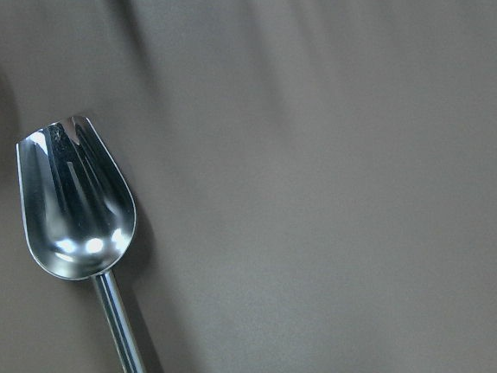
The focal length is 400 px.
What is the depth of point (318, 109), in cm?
38.1
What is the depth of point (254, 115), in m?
0.381
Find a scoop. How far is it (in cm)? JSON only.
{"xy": [74, 212], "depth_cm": 35.0}
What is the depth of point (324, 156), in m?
0.381
